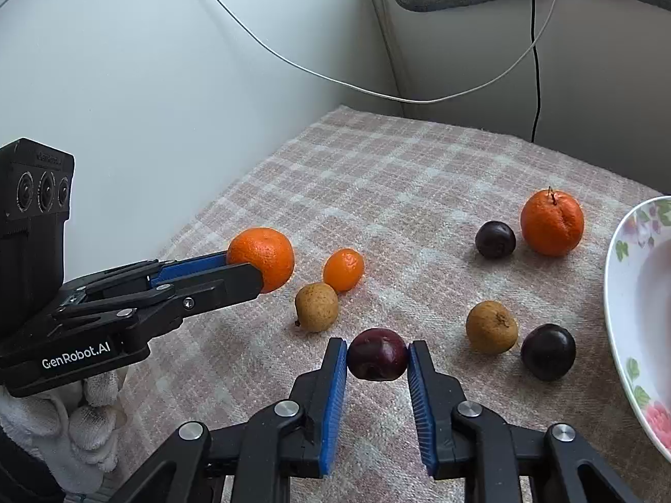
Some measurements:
Does the dark red plum at [377, 362] measure less than 0.4 in from side to side?
a) No
b) Yes
Answer: a
The small kumquat at [344, 270] — depth?
a) 1.4 in
b) 7.7 in
c) 2.5 in
d) 4.4 in
Answer: b
Based on this photo, what's the distance between the dark red plum at [377, 362] and the floral plate at [637, 305]?
a) 5.5 in
b) 8.8 in
Answer: a
